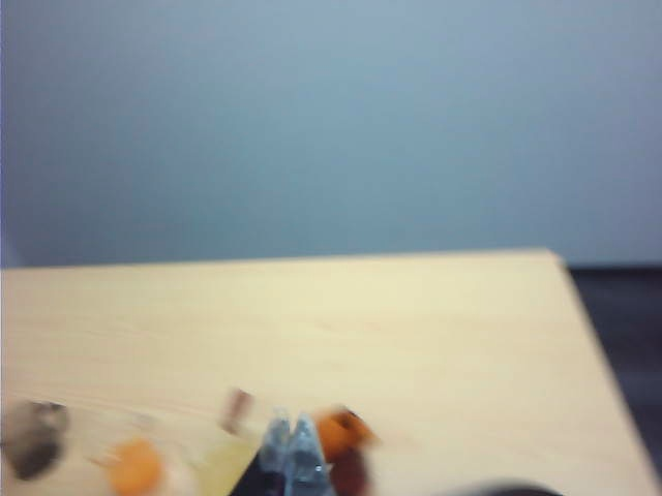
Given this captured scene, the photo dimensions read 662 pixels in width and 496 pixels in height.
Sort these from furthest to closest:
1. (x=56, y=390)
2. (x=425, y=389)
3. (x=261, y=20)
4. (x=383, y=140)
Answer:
(x=383, y=140) → (x=261, y=20) → (x=56, y=390) → (x=425, y=389)

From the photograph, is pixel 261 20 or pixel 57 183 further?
pixel 57 183

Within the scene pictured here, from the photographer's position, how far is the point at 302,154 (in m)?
1.741

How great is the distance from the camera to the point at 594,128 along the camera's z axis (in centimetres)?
163.0

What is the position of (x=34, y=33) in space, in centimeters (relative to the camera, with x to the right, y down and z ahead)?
(-102.9, -72.6, 159.8)

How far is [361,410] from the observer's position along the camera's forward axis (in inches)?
20.95

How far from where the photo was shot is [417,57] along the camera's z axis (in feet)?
4.998

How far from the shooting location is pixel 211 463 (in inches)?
19.47

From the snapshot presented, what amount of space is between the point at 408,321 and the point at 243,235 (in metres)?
1.392

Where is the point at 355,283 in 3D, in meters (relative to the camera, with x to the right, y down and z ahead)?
(0.030, 0.061, 0.769)

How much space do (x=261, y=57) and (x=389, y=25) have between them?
42.8 centimetres

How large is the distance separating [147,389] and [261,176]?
127.2 cm

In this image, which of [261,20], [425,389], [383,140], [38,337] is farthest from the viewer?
[383,140]

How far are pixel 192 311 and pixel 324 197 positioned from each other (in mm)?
1115

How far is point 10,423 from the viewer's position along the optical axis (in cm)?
52.1

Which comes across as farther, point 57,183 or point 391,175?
point 57,183

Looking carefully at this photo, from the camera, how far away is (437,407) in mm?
519

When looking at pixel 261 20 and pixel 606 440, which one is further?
pixel 261 20

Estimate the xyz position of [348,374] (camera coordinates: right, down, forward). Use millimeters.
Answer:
(14, 159, 585)

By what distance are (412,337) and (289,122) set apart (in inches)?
47.93

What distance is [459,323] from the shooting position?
641 mm

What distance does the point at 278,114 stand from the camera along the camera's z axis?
1.661m

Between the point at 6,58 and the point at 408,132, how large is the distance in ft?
4.769
